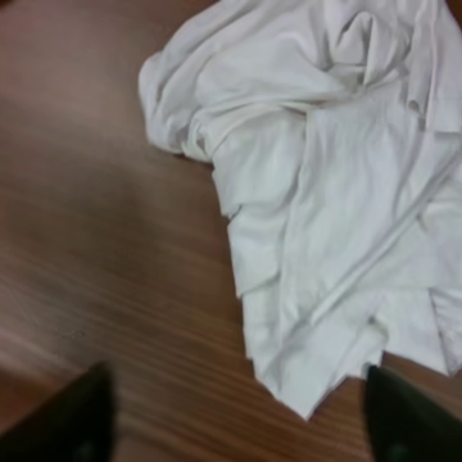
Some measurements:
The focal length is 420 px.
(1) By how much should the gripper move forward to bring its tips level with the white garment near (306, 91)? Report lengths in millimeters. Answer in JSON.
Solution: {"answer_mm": 259}
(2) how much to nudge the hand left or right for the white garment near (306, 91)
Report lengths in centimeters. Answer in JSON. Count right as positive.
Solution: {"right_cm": 4.2}
